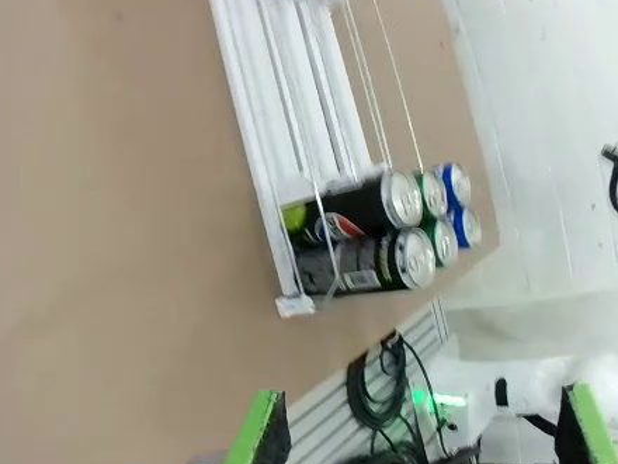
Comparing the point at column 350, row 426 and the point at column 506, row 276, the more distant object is the point at column 506, row 276.
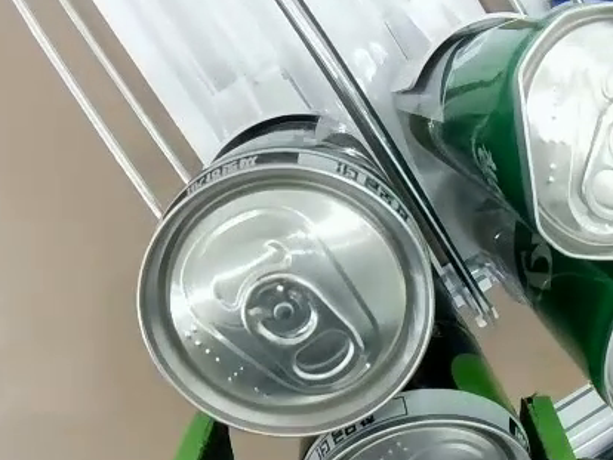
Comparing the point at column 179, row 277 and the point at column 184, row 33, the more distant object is the point at column 184, row 33.
